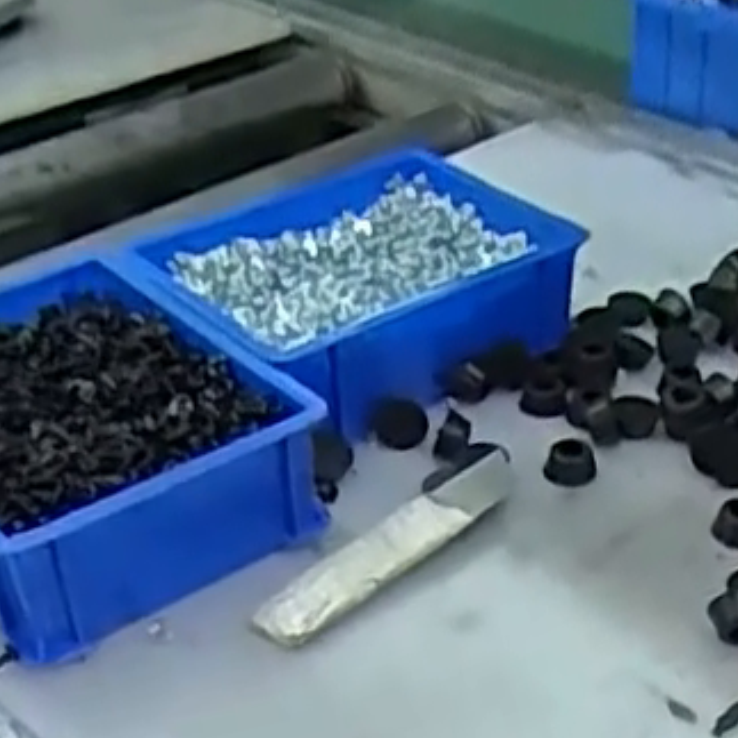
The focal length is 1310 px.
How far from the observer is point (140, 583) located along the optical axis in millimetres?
537

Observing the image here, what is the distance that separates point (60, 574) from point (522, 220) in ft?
1.095

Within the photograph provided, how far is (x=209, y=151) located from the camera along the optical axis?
108.0 centimetres

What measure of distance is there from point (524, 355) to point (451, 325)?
51 millimetres

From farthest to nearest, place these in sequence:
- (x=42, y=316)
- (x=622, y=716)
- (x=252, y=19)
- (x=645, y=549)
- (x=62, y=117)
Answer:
(x=252, y=19) → (x=62, y=117) → (x=42, y=316) → (x=645, y=549) → (x=622, y=716)

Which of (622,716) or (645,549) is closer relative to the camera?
(622,716)

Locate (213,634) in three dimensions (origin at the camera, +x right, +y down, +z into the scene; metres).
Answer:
(-0.063, 0.108, 0.536)

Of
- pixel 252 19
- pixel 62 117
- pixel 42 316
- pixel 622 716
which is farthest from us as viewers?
pixel 252 19

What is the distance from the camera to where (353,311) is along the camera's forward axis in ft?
2.214

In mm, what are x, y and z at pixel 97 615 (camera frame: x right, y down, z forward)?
(-107, 98, 530)

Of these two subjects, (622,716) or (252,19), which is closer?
(622,716)

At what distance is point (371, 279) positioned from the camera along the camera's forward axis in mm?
702

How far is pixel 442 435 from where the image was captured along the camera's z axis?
2.032ft

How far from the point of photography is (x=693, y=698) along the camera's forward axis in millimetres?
483

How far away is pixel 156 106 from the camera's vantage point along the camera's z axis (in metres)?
1.054

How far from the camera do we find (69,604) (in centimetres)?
51.7

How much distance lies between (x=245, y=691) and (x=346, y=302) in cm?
23.0

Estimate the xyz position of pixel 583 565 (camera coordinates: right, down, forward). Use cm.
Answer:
(9.1, 8.3, 55.2)

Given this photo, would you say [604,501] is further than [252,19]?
No

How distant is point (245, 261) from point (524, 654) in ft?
0.918

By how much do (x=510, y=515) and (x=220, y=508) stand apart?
0.424 feet

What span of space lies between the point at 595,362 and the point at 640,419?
0.044m

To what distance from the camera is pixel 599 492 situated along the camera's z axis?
1.974 ft
